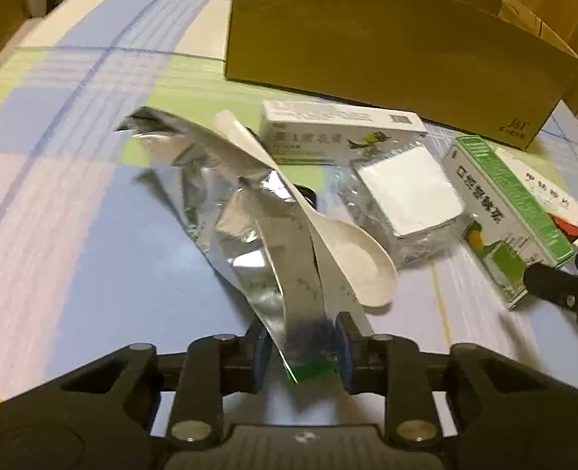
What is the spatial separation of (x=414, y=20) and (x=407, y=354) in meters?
0.282

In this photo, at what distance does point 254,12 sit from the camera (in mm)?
276

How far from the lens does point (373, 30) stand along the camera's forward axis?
0.914 feet

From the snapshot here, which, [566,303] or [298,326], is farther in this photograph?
[566,303]

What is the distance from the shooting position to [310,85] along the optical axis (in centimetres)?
32.9

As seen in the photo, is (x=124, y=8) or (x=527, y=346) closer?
(x=527, y=346)

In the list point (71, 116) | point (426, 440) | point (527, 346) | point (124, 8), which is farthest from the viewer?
point (124, 8)

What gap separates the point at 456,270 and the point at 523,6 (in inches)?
14.89

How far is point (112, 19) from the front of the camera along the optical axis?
0.392 metres

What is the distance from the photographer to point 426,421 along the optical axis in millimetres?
62

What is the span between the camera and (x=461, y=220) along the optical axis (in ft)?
0.767

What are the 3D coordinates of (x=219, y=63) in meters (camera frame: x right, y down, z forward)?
(-0.072, -0.173, 0.355)

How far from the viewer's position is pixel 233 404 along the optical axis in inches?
6.89

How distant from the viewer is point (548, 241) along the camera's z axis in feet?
0.657

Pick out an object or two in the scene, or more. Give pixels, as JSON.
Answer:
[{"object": "silver foil pouch", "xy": [230, 229]}]

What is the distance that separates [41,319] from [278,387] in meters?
0.136

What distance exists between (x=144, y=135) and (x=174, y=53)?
0.687 ft

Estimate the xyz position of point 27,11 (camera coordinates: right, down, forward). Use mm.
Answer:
(-1010, -835, 1000)
